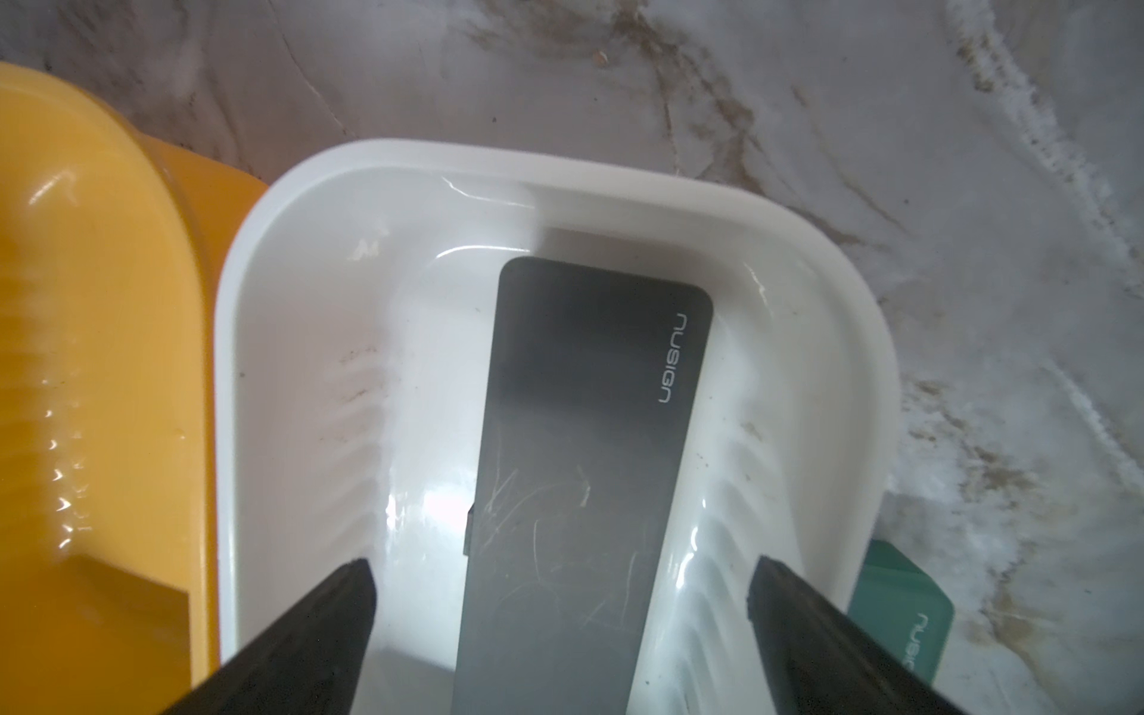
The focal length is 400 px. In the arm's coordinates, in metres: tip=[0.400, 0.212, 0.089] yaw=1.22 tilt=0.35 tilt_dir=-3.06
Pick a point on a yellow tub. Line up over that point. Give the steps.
Yellow tub: at (121, 212)
Spot straight below the gripper: (585, 494)
Offset right in the picture: about -0.197 m
Offset up in the picture: about 0.094 m
Picture right, in the arm's axes = (cos(yaw), sin(yaw)) = (cos(1.22), sin(1.22)) = (0.344, 0.939)
Picture up, in the arm's axes = (-sin(yaw), cos(yaw)) = (-0.939, 0.344)
Move = offset right * picture right + offset up * picture up = -0.197 * (0.344, 0.939) + 0.094 * (-0.939, 0.344) = (-0.156, -0.153) m
Target = tip + move = (0.400, 0.212) + (-0.156, -0.153) = (0.244, 0.059) m
Length of the move = sqrt((-0.156)^2 + (-0.153)^2) = 0.219 m
Lined up already (within 0.02 m)? 0.219 >= 0.02, so no
